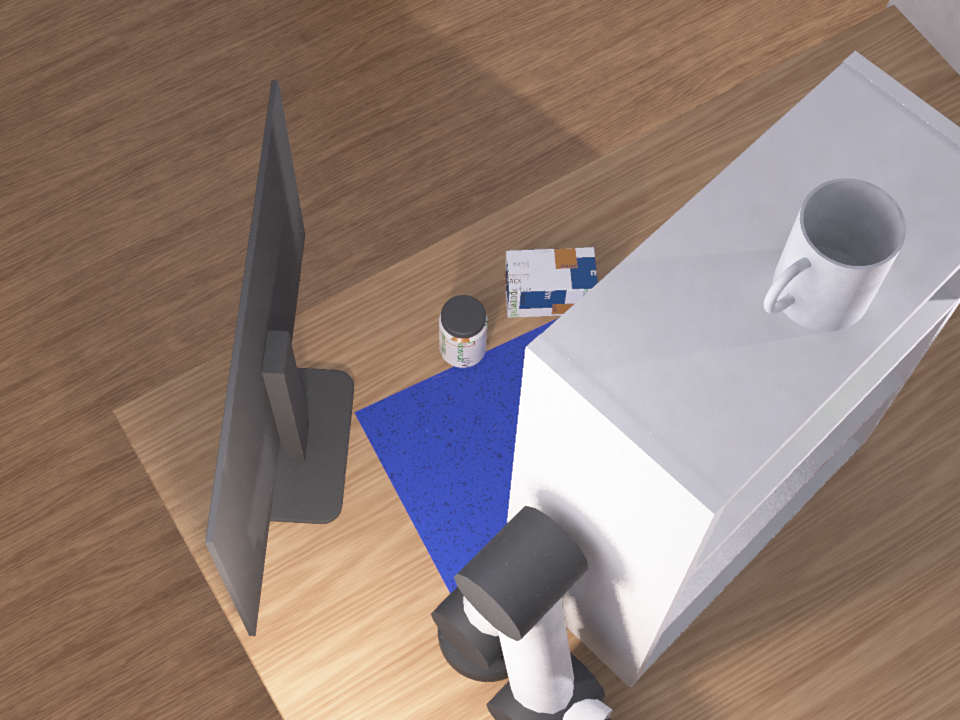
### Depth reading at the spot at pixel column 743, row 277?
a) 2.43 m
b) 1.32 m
b

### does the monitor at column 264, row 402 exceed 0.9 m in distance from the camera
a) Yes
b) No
a

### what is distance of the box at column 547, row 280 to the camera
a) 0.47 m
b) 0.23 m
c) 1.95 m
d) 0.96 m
c

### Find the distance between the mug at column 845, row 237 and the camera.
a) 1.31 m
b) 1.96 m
a

